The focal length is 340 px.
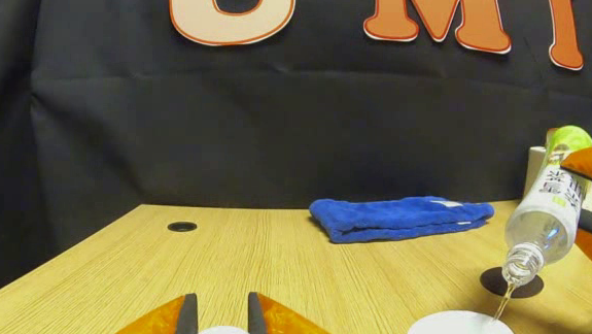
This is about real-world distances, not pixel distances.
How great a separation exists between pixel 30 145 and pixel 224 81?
1.478 ft

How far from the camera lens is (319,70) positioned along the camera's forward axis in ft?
2.159

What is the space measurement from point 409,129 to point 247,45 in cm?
40.0

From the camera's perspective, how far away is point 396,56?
0.655 meters

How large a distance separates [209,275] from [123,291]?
0.383 feet

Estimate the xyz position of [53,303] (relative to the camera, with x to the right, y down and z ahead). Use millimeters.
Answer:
(-242, 170, 247)

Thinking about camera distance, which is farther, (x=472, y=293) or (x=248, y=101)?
(x=248, y=101)

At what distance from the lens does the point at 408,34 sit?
641 millimetres

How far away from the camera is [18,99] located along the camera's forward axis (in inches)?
18.59

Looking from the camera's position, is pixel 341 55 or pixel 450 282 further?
pixel 341 55

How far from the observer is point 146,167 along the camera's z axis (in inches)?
26.84

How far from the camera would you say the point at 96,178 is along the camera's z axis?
25.06 inches

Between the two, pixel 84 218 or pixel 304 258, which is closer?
pixel 304 258

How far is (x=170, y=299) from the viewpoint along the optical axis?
32.0 centimetres

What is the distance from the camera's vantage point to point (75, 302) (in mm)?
263

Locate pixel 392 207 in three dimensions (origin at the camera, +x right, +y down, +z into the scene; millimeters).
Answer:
(201, 93, 651)

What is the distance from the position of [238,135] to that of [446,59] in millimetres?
508
